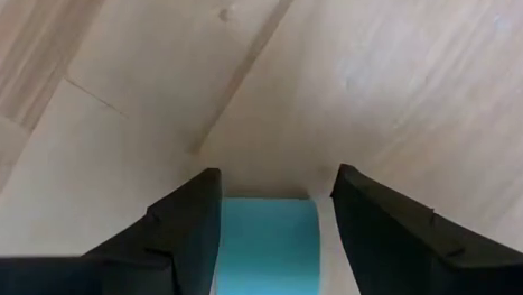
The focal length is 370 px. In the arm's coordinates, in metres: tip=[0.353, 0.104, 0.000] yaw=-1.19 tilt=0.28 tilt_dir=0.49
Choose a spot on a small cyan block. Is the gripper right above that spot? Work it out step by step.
Small cyan block: pixel (269, 255)
Spot straight below the gripper: (282, 176)
Offset right in the image ≈ -0.004 m
Offset up in the image ≈ -0.016 m
Image right, in the arm's axes = (cos(yaw), sin(yaw)) = (cos(-1.19), sin(-1.19)) = (0.372, -0.928)
Image up, in the arm's axes = (-sin(yaw), cos(yaw)) = (0.928, 0.372)
Move = offset right × image right + offset up × image up = -0.004 × (0.372, -0.928) + (-0.016) × (0.928, 0.372) = (-0.016, -0.002) m
Goal = tip + move = (0.353, 0.104) + (-0.016, -0.002) = (0.337, 0.102) m
Distance to move = √((-0.016)² + (-0.002)²) = 0.016 m
Lined up (within 0.02 m)? 0.016 < 0.02, so yes
